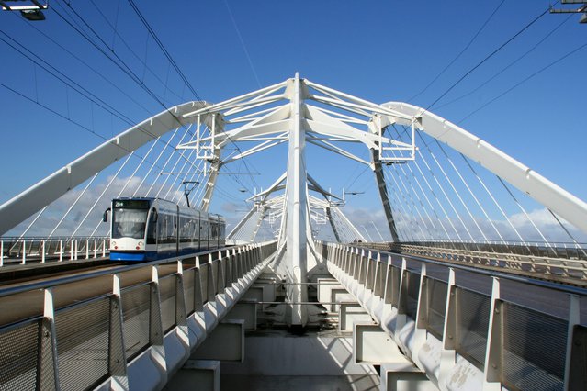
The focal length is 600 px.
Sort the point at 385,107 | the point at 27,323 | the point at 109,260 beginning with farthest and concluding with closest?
the point at 385,107 → the point at 109,260 → the point at 27,323

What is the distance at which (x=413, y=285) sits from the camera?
33.2ft

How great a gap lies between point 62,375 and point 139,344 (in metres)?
2.14

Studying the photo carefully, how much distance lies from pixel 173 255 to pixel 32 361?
77.2ft

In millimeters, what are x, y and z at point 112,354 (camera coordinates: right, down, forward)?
(-1744, 1536, 5812)

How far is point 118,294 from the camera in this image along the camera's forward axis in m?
5.94

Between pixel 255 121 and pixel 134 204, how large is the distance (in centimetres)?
1224

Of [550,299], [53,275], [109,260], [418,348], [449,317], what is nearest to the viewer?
[449,317]

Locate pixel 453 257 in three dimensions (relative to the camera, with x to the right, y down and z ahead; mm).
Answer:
(10658, 4135, 40219)

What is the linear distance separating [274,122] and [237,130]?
2180mm

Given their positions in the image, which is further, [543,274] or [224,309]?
[543,274]

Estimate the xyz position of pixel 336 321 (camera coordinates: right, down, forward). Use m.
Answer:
(2.01, 5.89, 28.14)

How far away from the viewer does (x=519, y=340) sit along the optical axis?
520 centimetres

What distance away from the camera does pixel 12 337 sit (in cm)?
405

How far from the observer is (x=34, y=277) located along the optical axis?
17500 mm

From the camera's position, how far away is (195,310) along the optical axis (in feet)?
35.4

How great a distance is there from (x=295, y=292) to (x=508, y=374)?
22.3m

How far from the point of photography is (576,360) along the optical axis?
4137 mm

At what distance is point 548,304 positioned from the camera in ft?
35.5

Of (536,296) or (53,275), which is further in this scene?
(53,275)

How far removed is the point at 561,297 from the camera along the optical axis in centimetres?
1316

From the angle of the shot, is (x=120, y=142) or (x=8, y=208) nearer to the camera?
(x=8, y=208)

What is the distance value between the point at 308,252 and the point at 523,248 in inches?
491
